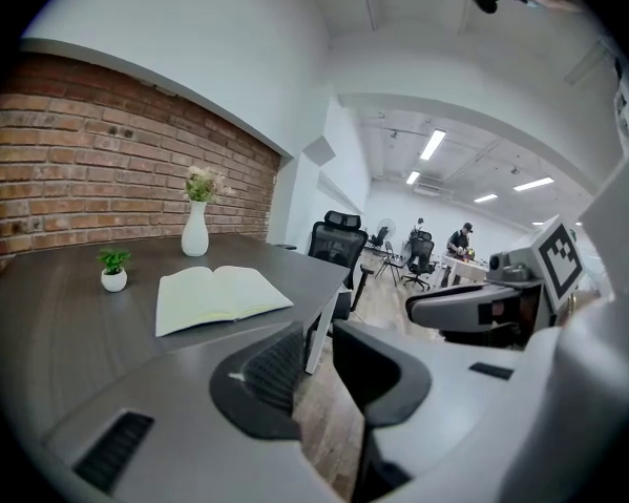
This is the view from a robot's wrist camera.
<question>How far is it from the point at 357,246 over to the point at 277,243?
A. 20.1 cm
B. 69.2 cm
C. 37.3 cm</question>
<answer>B</answer>
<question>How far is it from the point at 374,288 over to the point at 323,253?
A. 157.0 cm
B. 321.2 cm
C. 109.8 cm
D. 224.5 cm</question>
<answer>A</answer>
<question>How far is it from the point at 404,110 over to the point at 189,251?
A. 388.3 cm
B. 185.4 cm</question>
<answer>B</answer>
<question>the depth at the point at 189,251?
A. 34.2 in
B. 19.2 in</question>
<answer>B</answer>
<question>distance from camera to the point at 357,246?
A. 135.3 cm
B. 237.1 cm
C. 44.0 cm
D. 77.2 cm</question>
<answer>A</answer>
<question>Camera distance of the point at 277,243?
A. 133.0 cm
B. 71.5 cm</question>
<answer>A</answer>
